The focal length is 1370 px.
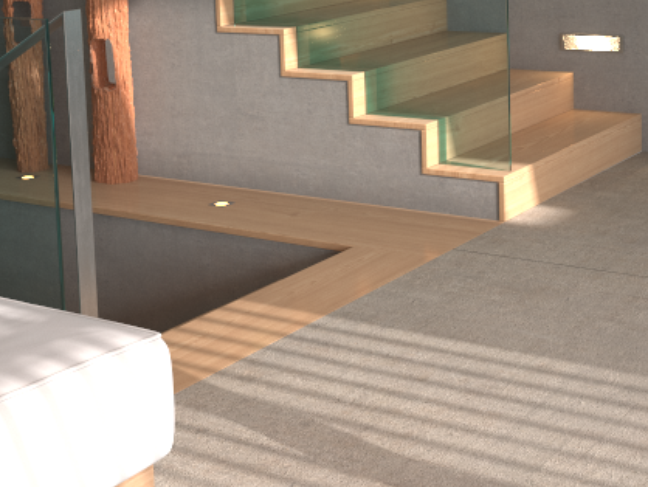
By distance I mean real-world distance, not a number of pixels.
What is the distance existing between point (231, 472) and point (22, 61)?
1.21m

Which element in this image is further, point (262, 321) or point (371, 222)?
point (371, 222)

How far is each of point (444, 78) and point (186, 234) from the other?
3.84 feet

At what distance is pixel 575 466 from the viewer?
3190 millimetres

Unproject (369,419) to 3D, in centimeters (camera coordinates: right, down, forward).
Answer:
(11, 42, 345)

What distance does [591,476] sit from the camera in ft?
10.3

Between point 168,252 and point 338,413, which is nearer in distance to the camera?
point 338,413

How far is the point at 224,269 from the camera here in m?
5.31

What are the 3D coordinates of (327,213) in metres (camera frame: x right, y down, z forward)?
(0.01, -0.12, 5.41)

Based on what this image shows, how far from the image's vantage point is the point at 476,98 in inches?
207

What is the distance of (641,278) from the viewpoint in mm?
4510

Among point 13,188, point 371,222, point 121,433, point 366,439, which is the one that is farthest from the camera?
point 371,222

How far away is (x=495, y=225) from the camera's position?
5.17 metres

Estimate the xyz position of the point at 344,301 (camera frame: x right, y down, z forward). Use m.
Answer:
(0.06, 0.18, 4.34)

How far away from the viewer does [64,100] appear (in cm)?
632

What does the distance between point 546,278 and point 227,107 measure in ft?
6.00

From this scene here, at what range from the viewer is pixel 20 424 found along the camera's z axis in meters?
2.60

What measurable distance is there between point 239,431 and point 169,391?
1.50 feet

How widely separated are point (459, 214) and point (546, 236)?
0.42m

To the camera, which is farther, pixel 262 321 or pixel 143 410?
pixel 262 321

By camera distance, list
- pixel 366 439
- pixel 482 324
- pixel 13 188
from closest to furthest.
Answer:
pixel 366 439, pixel 13 188, pixel 482 324

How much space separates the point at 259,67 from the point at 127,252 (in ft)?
3.06

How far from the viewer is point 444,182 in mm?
5323
